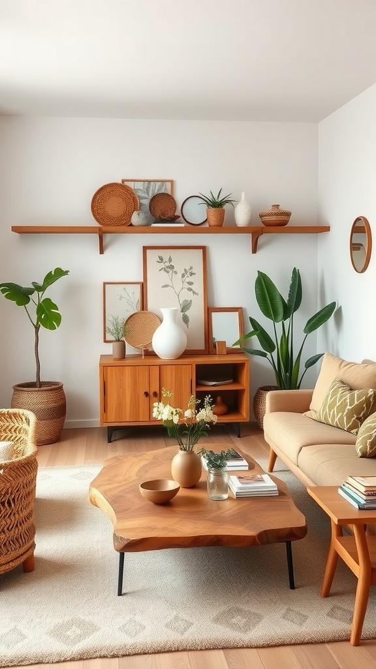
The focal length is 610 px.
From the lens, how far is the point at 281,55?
141 inches

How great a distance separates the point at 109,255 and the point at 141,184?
2.14 ft

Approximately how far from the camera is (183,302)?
17.1 ft

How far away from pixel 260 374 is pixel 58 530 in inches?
105

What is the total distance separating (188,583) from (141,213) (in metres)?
3.12

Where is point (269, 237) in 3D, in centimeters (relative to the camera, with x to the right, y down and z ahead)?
(72, -85, 531)

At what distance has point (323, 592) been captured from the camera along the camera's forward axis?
2490 mm

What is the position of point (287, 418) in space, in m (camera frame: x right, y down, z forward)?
(0.63, 0.53, 3.85)

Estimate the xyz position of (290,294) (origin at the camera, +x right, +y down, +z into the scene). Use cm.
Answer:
(86, -34, 507)

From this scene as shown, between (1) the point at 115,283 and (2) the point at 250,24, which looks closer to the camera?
(2) the point at 250,24

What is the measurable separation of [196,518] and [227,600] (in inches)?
13.7

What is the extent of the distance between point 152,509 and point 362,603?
92 centimetres

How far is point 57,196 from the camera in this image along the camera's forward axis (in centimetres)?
506

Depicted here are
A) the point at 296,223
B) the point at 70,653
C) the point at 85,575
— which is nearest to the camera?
the point at 70,653

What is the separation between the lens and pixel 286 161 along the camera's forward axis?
5.27 m

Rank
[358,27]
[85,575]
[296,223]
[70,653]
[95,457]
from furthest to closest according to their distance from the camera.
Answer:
[296,223], [95,457], [358,27], [85,575], [70,653]

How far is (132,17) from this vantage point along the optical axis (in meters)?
3.04

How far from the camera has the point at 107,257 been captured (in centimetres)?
516

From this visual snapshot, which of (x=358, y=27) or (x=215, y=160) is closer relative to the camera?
(x=358, y=27)

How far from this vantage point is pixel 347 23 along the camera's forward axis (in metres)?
3.14

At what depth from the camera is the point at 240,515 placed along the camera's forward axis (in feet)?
8.40

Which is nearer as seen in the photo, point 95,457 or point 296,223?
point 95,457

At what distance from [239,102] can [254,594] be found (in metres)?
3.53
